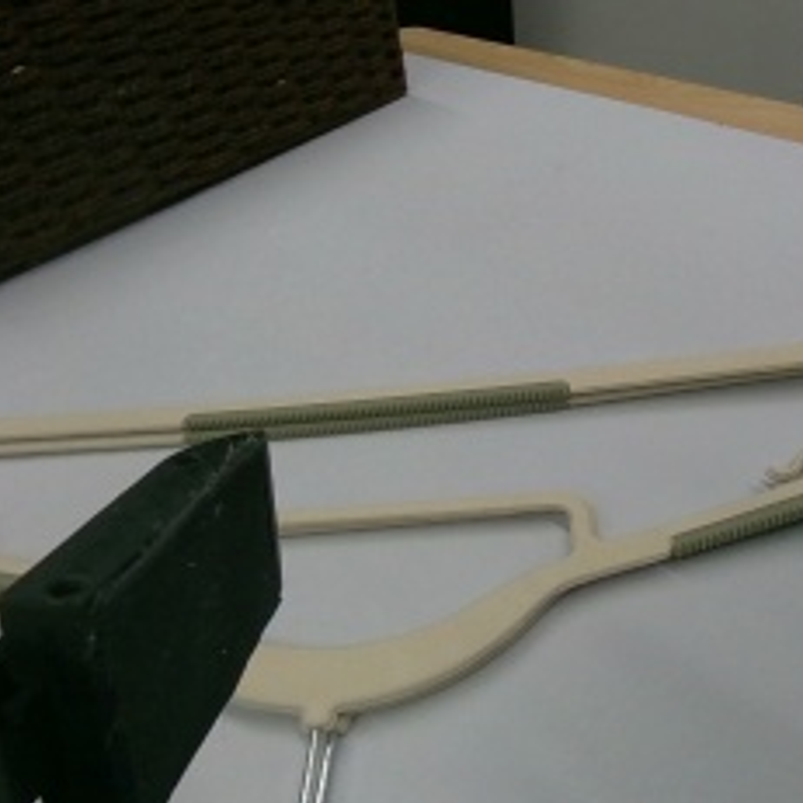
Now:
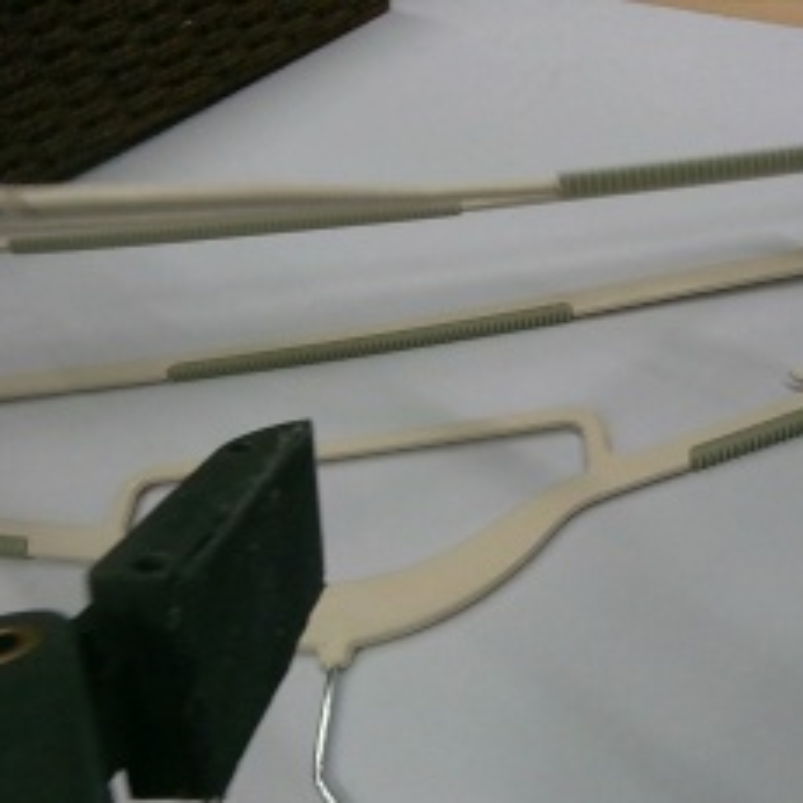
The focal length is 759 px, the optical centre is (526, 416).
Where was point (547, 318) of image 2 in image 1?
[546, 395]
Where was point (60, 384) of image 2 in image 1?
[76, 440]
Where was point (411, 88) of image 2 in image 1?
[425, 173]
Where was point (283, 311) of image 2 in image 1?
[293, 381]
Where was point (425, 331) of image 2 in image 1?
[428, 410]
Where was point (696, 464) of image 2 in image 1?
[678, 553]
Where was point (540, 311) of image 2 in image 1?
[540, 386]
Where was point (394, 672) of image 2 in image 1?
[383, 741]
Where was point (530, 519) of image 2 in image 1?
[519, 598]
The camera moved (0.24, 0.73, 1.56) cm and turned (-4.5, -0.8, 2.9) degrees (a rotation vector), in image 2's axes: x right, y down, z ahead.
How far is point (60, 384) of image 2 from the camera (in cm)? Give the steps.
Same point in image 1: (76, 440)
Lens distortion: small
Without the rotation = (76, 440) rotated by (4.5, 0.8, -2.9) degrees = (91, 403)
Parallax in x = 91 − 60 = 31 px
Pixels from centre = 91 − 526 = -435 px
Depth = (focal length × move right − pixels from centre × move ahead) ÷ parallax = (759 × 0.24 − (-435) × 1.56) ÷ 31 = (182.16 − (-678.6)) ÷ 31 = 860.76 ÷ 31 = 27.8 cm
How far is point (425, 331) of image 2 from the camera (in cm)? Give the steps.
Same point in image 1: (428, 410)
Lens distortion: small
Without the rotation = (428, 410) rotated by (4.5, 0.8, -2.9) degrees = (437, 355)
Parallax in y = 355 − 331 = 24 px
Pixels from centre = 355 − 416 = -61 px
Depth = (focal length × move down − pixels from centre × move ahead) ÷ parallax = (759 × 0.73 − (-61) × 1.56) ÷ 24 = (554.07 − (-95.16)) ÷ 24 = 649.23 ÷ 24 = 27.1 cm
